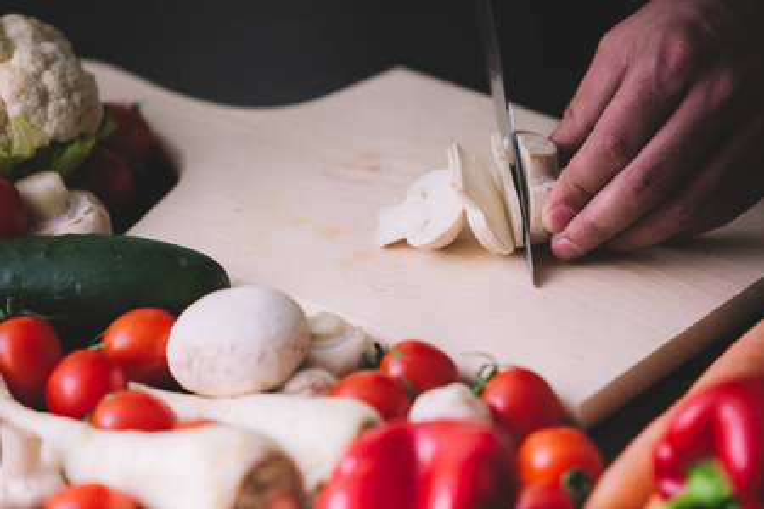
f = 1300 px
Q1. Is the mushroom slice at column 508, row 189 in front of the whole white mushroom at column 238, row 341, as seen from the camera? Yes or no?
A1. no

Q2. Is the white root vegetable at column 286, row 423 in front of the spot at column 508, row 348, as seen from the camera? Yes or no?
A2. yes

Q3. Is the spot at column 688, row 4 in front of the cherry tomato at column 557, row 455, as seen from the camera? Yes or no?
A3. no

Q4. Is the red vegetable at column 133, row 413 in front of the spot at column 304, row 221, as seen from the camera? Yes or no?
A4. yes

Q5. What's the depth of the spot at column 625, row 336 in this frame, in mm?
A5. 596

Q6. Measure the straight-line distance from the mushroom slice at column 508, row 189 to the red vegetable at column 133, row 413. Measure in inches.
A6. 9.0

